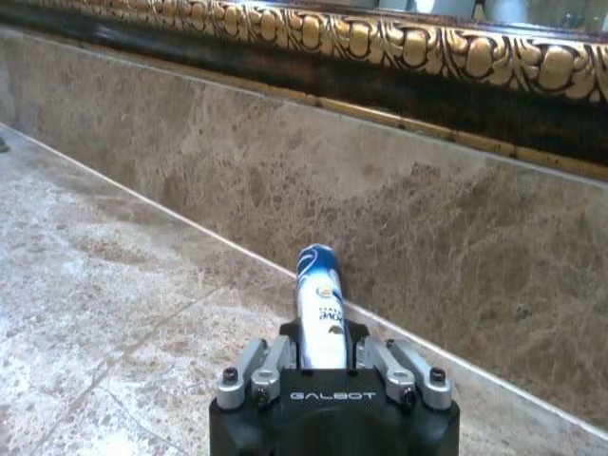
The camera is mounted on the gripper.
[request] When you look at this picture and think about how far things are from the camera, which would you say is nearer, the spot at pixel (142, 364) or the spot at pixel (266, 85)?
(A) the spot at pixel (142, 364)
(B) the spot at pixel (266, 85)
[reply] A
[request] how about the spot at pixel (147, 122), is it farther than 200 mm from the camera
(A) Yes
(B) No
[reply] A
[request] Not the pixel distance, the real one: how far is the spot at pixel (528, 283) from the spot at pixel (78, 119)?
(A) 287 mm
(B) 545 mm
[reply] B
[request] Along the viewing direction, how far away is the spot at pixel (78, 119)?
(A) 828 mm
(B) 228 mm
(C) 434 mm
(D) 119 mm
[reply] C
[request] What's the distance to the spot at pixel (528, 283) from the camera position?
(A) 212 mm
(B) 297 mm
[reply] A
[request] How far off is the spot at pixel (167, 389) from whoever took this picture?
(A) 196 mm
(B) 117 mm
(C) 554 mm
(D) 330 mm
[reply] A
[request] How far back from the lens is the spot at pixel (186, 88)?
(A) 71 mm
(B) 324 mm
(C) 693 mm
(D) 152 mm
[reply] B
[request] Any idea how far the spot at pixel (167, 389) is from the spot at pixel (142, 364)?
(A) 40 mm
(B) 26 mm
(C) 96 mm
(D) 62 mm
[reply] B
